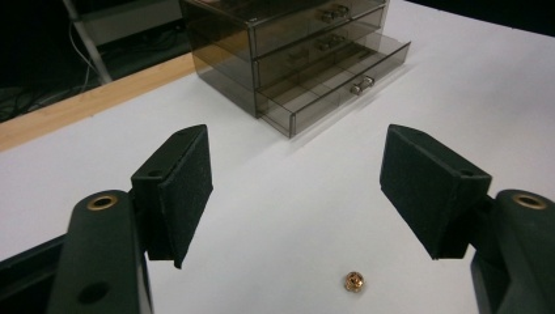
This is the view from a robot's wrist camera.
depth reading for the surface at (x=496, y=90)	35 centimetres.
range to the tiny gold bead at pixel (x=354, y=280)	19 centimetres.
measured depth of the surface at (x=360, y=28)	36 centimetres.
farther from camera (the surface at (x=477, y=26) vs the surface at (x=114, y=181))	The surface at (x=477, y=26).
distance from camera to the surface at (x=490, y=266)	7 centimetres.
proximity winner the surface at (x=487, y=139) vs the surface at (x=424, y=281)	The surface at (x=424, y=281).
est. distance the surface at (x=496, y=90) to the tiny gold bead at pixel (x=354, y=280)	32 centimetres.
